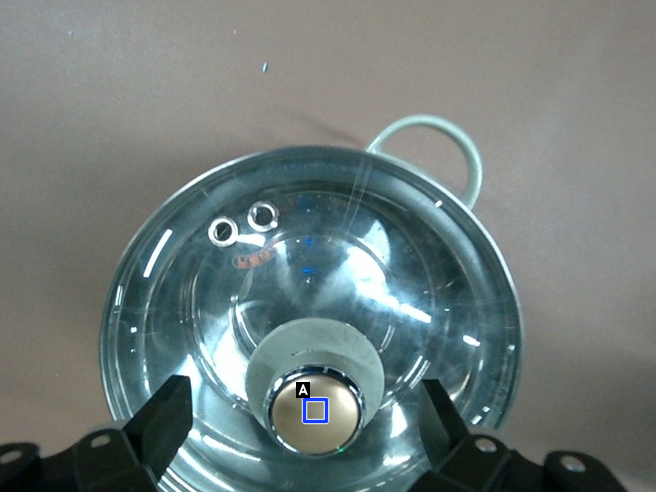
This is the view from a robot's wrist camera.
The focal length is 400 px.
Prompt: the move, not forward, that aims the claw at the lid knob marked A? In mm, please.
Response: right by 4; down by 4

